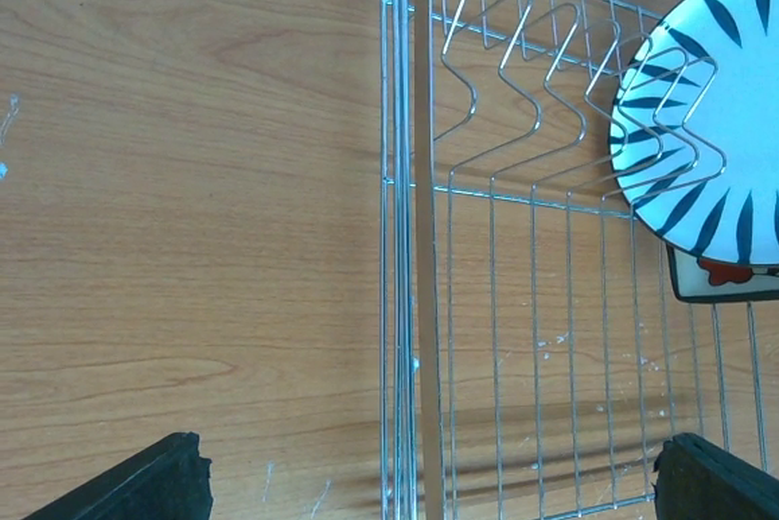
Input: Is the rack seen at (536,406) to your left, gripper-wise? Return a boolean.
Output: false
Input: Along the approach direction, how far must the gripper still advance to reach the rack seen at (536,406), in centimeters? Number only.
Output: 20.7
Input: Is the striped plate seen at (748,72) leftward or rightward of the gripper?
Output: right
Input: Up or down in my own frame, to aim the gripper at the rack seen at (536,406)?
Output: down
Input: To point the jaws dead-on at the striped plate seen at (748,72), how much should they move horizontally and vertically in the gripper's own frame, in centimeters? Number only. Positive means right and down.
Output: [20.7, -5.0]
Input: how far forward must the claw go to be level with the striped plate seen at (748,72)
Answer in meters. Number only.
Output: 0.298
